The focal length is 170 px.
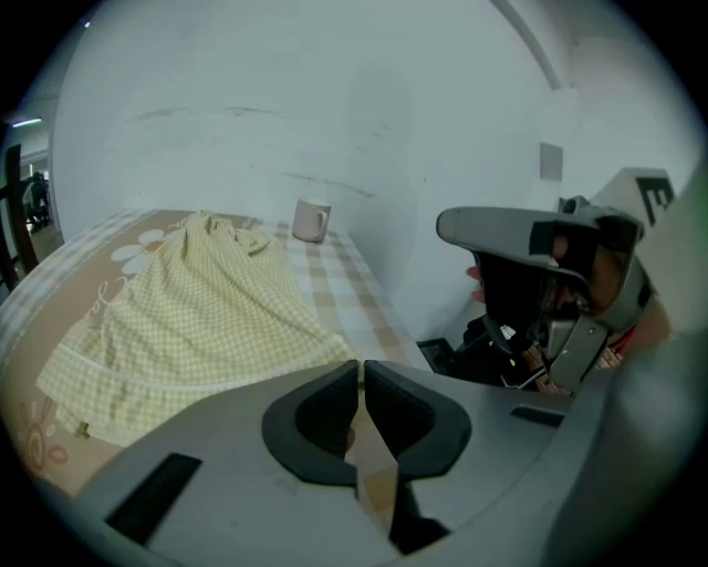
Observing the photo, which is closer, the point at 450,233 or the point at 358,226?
the point at 450,233

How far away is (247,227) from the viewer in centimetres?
35.2

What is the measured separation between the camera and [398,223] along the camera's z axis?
1.843ft

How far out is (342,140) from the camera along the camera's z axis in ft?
1.205

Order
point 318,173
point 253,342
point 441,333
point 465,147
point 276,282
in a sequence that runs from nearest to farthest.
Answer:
point 253,342
point 276,282
point 318,173
point 465,147
point 441,333

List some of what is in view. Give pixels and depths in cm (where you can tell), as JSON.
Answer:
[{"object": "yellow skirt", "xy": [188, 310]}, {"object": "mug", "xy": [312, 219], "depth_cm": 35.3}]

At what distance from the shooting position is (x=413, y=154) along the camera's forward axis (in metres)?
0.433

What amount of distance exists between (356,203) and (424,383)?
0.504 m

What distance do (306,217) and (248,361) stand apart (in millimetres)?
313

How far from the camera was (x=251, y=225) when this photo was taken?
368mm

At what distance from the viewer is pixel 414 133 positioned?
39.3cm

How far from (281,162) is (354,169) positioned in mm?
200

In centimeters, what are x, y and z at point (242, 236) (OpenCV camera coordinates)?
(-24.4, -9.6, 31.0)

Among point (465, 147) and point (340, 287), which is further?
point (465, 147)

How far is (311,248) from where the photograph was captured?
0.358m

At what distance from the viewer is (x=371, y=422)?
0.408 ft

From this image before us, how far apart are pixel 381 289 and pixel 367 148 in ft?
1.308

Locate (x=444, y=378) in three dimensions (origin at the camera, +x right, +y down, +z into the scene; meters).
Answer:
(0.047, 0.052, 0.077)
